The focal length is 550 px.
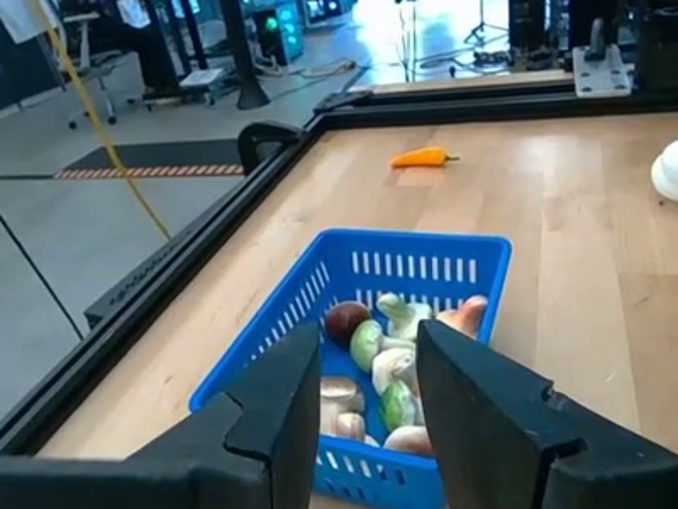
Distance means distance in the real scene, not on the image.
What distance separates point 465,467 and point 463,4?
5018 millimetres

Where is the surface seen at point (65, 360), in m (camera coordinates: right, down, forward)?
(-0.170, 0.066, 0.335)

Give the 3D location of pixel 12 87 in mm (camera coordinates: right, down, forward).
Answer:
(-2833, -1450, 4653)

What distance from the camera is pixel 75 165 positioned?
11.066ft

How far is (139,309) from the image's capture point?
38.1cm

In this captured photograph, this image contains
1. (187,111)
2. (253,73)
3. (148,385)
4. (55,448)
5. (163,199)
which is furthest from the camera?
(187,111)

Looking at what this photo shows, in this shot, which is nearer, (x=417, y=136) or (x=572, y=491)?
(x=572, y=491)

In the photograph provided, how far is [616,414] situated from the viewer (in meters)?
0.260

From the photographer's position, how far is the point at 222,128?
11.387 feet

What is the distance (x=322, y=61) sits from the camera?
4.367 m

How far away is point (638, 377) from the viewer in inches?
10.90

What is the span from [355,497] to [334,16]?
5.621 meters

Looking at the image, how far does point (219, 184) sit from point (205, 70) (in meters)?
1.869

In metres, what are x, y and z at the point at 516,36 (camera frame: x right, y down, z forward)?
(1.088, -1.342, 3.416)

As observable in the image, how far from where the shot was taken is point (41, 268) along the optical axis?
2293 mm

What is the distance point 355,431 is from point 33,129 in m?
4.908

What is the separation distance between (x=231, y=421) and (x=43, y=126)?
16.571 feet

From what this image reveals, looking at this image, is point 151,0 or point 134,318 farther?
point 151,0

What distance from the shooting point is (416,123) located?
0.637 m

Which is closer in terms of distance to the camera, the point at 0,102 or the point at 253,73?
the point at 253,73

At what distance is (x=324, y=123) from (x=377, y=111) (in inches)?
2.54

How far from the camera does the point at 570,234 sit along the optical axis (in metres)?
0.393

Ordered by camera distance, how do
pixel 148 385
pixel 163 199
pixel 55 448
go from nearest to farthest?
1. pixel 55 448
2. pixel 148 385
3. pixel 163 199
